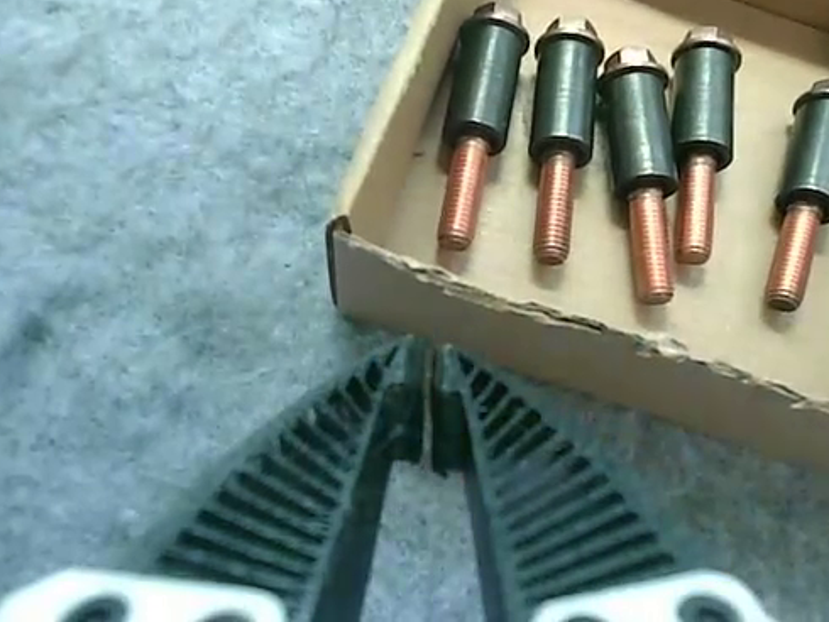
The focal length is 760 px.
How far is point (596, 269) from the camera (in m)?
0.205
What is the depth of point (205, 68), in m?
0.217
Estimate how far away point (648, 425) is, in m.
0.190
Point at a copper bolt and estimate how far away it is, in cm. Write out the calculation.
Location: (792, 259)
Edge pixels: (780, 310), (806, 205)
Span in the image = √((806 - 780)² + (310 - 205)²) = 108 px
Physical span ≈ 3.1 cm
Distance from the camera = focal length × physical span / span in the image = 760 × 3.1 / 108 = 21.8 cm
